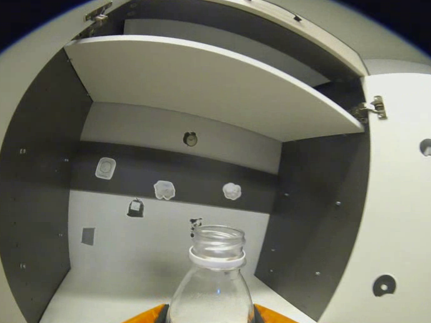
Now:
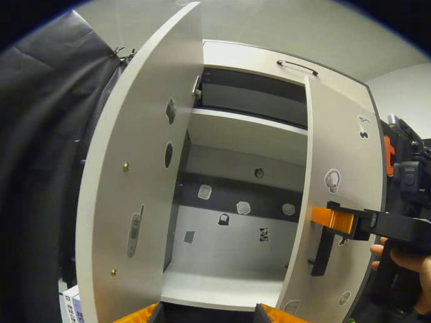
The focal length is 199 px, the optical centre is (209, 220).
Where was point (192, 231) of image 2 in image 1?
[91, 227]
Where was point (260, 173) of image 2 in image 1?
[191, 139]
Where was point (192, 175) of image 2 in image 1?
[91, 144]
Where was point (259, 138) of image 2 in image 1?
[194, 79]
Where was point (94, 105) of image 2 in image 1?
out of view
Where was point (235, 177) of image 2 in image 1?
[153, 144]
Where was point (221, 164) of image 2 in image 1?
[133, 126]
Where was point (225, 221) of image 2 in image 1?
[138, 210]
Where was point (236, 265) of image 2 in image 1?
[160, 273]
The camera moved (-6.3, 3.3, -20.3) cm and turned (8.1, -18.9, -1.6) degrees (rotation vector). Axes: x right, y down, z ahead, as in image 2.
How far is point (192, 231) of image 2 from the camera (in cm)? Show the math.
Match in image 1: (91, 227)
Lens distortion: too large to triangulate
Estimated depth ≈ 63.2 cm
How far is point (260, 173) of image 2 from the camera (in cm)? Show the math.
Match in image 1: (191, 139)
Lens distortion: too large to triangulate
Estimated depth ≈ 61.8 cm
